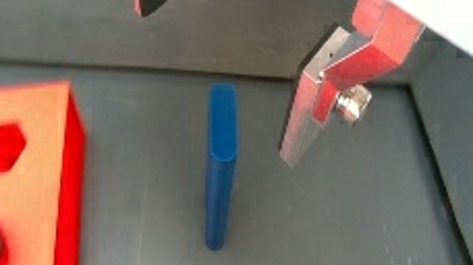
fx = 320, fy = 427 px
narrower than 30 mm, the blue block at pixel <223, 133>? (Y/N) Y
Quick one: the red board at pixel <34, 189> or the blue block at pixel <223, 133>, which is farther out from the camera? The red board.
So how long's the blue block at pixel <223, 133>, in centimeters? It measures roughly 10 cm.
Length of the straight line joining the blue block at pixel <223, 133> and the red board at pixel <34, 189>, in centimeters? It's about 13 cm.
